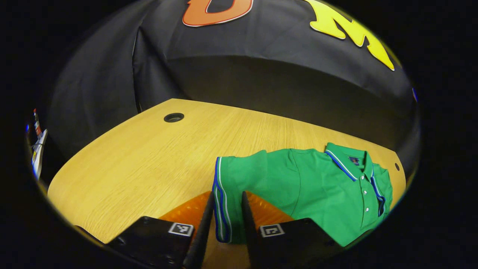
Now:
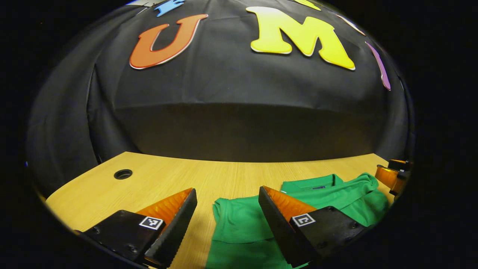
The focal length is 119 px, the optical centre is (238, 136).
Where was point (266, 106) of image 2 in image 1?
[322, 73]
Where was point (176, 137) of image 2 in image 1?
[232, 87]
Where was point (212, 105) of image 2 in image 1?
[275, 62]
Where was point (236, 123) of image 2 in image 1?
[295, 82]
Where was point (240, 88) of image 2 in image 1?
[302, 54]
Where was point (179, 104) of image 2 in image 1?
[241, 57]
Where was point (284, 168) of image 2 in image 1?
[325, 132]
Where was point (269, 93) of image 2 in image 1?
[325, 64]
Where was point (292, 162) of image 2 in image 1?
[331, 129]
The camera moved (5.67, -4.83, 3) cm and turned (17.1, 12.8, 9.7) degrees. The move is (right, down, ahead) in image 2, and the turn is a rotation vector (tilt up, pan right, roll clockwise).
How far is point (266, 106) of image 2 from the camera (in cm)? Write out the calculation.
In image 1: (322, 73)
Lens distortion: too large to triangulate
Estimated depth ≈ 22.9 cm
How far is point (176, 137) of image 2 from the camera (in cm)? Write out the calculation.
In image 1: (232, 87)
Lens distortion: too large to triangulate
Estimated depth ≈ 27.3 cm
